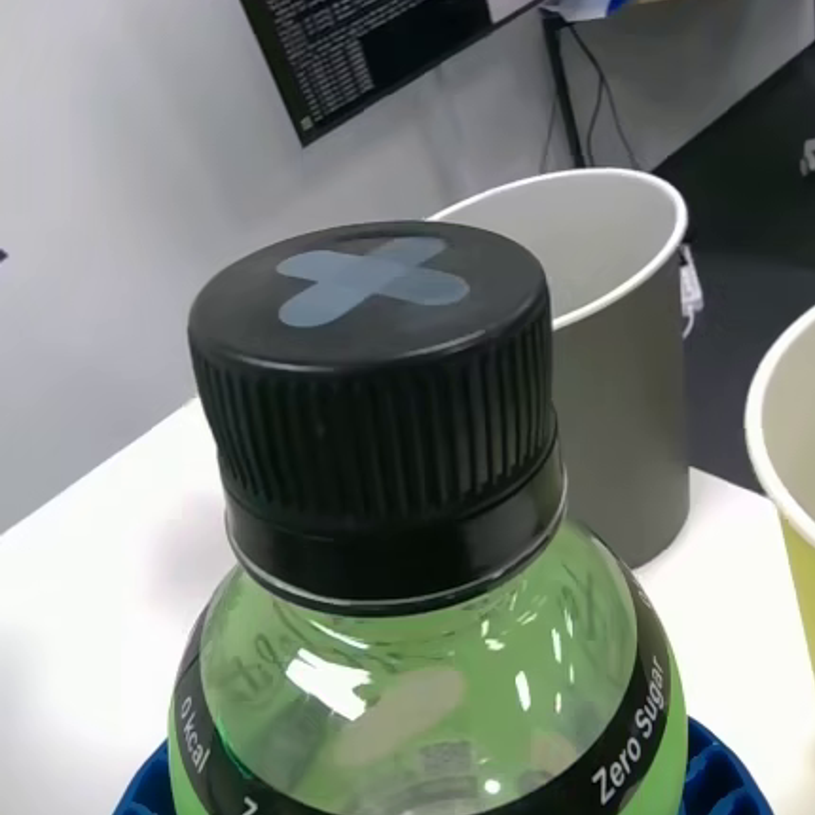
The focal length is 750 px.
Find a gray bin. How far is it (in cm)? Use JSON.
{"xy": [611, 258], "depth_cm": 53.0}
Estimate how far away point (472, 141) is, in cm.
216.2
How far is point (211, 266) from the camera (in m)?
1.78
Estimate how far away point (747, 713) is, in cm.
43.1
